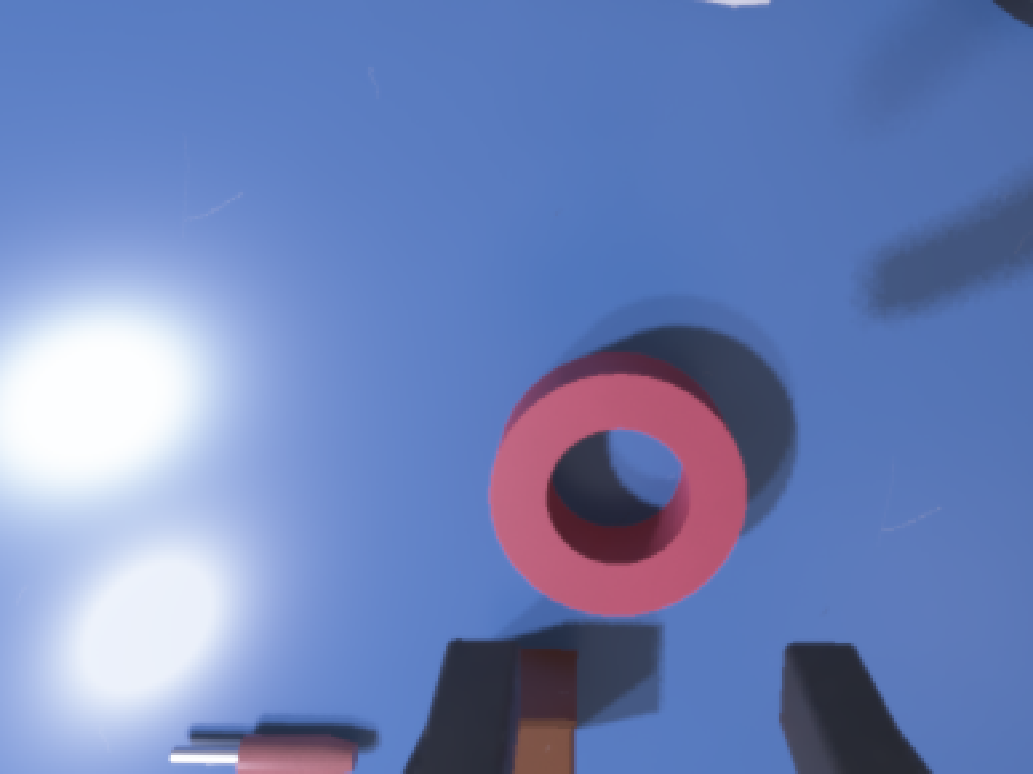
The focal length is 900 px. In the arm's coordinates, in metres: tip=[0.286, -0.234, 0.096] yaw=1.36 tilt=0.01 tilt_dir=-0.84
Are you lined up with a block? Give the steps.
Block: pixel (548, 711)
Where the gripper would land: (621, 431)
Offset right in the picture: about -0.016 m
Offset up in the picture: about -0.058 m
Picture right, in the arm's axes = (cos(yaw), sin(yaw)) = (cos(1.36), sin(1.36)) = (0.209, 0.978)
Picture up, in the arm's axes = (-sin(yaw), cos(yaw)) = (-0.978, 0.209)
Move = offset right * picture right + offset up * picture up = -0.016 * (0.209, 0.978) + (-0.058) * (-0.978, 0.209) = (0.053, -0.028) m
New position = tip + move = (0.286, -0.234) + (0.053, -0.028) = (0.339, -0.262) m
Length of the move = sqrt(0.053^2 + (-0.028)^2) = 0.060 m
Lined up (within 0.02 m)? 0.060 >= 0.02, so no
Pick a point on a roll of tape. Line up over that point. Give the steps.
Roll of tape: pixel (636, 551)
Where the gripper would land: (621, 431)
Offset right in the picture: about 0.003 m
Offset up in the picture: about -0.024 m
Picture right, in the arm's axes = (cos(yaw), sin(yaw)) = (cos(1.36), sin(1.36)) = (0.209, 0.978)
Picture up, in the arm's axes = (-sin(yaw), cos(yaw)) = (-0.978, 0.209)
Move = offset right * picture right + offset up * picture up = 0.003 * (0.209, 0.978) + (-0.024) * (-0.978, 0.209) = (0.024, -0.002) m
New position = tip + move = (0.286, -0.234) + (0.024, -0.002) = (0.310, -0.236) m
Length of the move = sqrt(0.024^2 + (-0.002)^2) = 0.024 m
Lined up to begin with (within 0.02 m)? 0.024 >= 0.02, so no
